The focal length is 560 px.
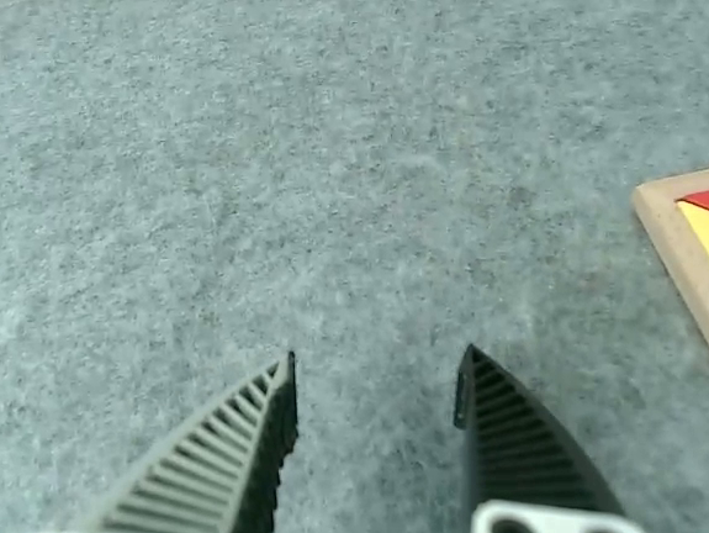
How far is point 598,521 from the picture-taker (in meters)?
0.074

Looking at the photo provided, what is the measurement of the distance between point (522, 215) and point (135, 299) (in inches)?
5.09

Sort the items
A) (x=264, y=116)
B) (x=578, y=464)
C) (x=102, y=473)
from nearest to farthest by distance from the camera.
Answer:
(x=578, y=464)
(x=102, y=473)
(x=264, y=116)

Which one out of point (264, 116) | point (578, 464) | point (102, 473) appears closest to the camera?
point (578, 464)

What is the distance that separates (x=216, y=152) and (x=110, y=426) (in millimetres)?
101

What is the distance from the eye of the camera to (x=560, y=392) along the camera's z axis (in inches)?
6.27

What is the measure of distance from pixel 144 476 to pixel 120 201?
13.3 cm

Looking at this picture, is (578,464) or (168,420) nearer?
(578,464)

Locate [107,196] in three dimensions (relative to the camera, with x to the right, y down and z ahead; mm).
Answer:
(-87, -25, 197)

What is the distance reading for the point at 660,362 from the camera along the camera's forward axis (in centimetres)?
16.3

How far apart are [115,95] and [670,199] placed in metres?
0.209

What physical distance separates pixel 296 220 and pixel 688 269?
0.123 metres

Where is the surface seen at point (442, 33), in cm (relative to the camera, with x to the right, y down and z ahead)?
(3.7, -9.8, 23.9)

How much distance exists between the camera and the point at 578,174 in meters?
0.200

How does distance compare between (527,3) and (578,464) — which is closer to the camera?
(578,464)

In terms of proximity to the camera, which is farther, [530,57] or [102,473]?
[530,57]

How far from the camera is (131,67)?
239 millimetres

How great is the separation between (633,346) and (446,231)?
0.213 feet

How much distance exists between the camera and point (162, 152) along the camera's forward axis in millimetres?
206

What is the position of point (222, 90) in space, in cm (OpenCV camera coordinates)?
(-5.2, -7.0, 22.3)

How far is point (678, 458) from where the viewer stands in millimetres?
150

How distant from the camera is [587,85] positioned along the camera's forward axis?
0.219 metres

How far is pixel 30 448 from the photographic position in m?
0.161
